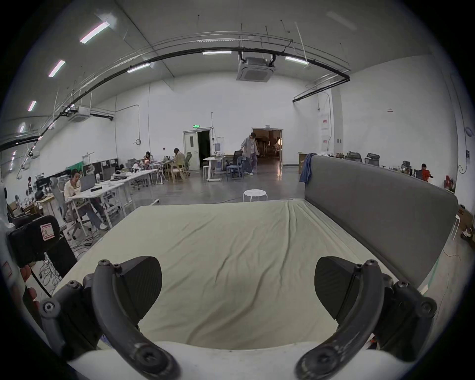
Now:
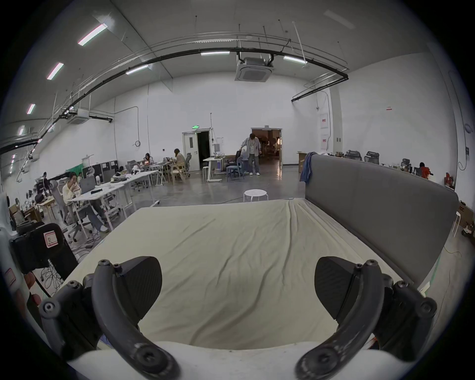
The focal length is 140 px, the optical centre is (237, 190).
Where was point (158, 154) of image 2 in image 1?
[158, 153]
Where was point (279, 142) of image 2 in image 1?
[279, 143]
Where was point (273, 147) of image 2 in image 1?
[273, 148]
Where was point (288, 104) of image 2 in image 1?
[289, 104]
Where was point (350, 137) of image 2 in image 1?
[350, 139]
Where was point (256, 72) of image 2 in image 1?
[258, 72]
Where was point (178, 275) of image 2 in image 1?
[176, 274]
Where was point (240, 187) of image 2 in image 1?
[240, 187]
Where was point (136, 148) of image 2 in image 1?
[136, 146]
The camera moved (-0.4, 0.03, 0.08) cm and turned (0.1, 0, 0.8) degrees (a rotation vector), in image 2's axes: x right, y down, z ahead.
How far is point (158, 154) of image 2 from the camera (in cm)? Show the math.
Same point in image 1: (158, 153)
Lens distortion: too large to triangulate
Depth ≈ 653.8 cm
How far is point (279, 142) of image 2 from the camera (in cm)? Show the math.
Same point in image 1: (279, 143)
Lens distortion: small
Corrected for the turn = (279, 143) rotated by (-0.1, 0, -0.8) degrees = (278, 143)
Parallax in x = 278 - 279 = -1 px, too small to triangulate
Depth ≈ 729.6 cm
